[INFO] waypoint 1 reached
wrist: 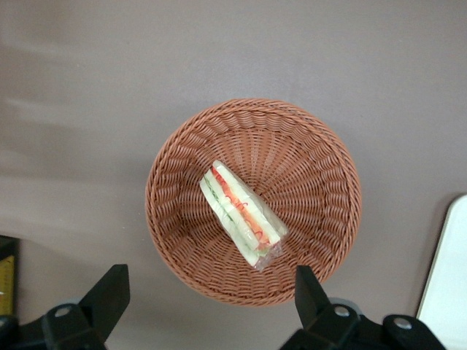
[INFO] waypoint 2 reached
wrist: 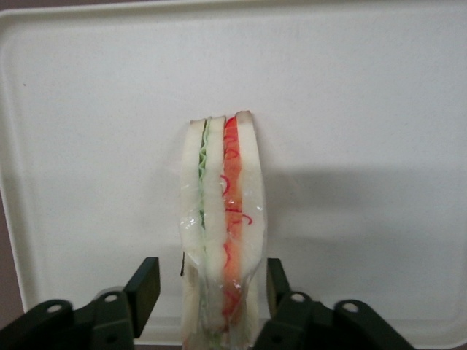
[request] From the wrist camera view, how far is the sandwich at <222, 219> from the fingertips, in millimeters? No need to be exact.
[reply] It's 33 mm.
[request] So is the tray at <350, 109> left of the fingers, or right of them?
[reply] It's right for the tray at <350, 109>.
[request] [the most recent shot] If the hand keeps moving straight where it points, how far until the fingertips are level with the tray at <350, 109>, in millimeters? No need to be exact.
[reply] 54 mm along the approach axis.
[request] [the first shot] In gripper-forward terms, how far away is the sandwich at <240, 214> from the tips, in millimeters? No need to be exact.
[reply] It's 178 mm.
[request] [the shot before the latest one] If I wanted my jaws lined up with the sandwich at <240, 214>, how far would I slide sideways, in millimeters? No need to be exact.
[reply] 19 mm to the right or so.
